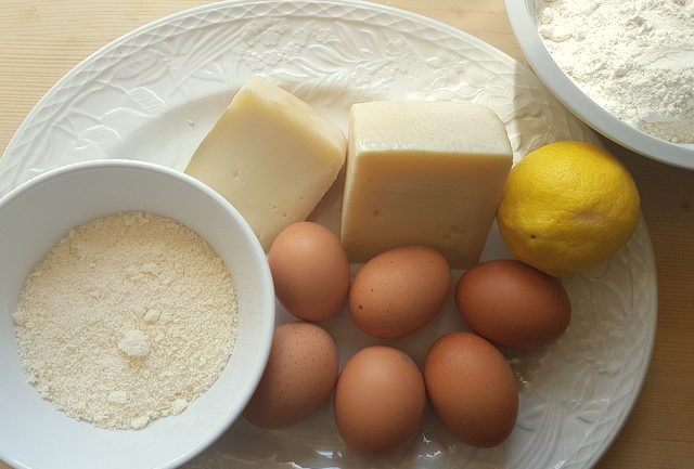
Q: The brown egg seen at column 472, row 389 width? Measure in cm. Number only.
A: 3.9
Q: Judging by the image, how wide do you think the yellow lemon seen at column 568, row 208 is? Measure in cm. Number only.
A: 6.6
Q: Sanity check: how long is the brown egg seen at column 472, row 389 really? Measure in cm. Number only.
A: 5.6
